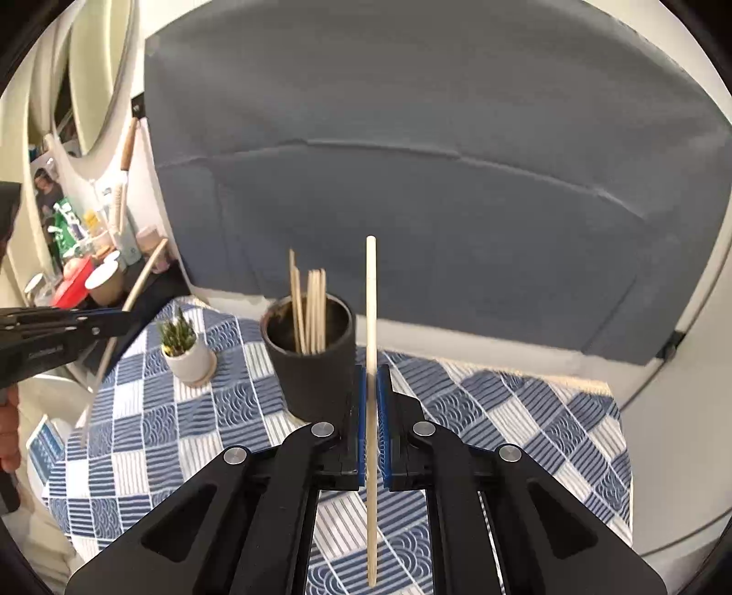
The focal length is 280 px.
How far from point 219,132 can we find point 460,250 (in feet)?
1.432

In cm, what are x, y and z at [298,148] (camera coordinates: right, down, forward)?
(-9.5, -22.6, 35.4)

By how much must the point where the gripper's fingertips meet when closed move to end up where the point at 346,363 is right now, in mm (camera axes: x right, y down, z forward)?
(-21, 28, 177)

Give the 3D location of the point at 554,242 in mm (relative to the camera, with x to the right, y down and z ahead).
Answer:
(284, -92, 345)

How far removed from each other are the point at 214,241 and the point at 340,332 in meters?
0.362

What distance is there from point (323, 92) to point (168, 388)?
1.736 feet

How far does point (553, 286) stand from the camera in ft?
1.280

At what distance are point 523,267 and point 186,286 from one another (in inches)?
29.51

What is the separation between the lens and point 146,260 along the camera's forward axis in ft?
1.684

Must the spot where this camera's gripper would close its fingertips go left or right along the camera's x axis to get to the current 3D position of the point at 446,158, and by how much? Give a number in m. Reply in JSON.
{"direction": "right", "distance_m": 0.105}

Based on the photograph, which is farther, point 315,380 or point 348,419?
point 315,380

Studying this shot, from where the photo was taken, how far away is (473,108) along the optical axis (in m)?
0.268

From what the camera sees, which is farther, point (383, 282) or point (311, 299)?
point (383, 282)

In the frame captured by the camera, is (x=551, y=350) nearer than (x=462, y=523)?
No

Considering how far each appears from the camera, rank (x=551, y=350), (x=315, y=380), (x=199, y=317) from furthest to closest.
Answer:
(x=199, y=317) > (x=551, y=350) > (x=315, y=380)

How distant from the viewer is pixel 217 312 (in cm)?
53.7

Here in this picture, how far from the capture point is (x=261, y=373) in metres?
0.435

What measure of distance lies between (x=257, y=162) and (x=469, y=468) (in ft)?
1.508

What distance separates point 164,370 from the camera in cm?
42.1

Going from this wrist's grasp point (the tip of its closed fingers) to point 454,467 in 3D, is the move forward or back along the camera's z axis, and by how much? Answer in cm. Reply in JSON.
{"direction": "back", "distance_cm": 6.8}

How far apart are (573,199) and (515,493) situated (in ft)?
1.329

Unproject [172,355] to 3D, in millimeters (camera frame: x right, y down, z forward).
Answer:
(-304, 81, 366)

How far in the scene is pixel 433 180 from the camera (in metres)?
0.344

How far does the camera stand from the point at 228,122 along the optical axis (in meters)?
0.343

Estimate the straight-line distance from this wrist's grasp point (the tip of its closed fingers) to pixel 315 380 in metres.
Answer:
0.181

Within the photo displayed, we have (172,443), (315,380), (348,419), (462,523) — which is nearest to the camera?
(462,523)

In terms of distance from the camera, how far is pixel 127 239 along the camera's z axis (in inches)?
21.22
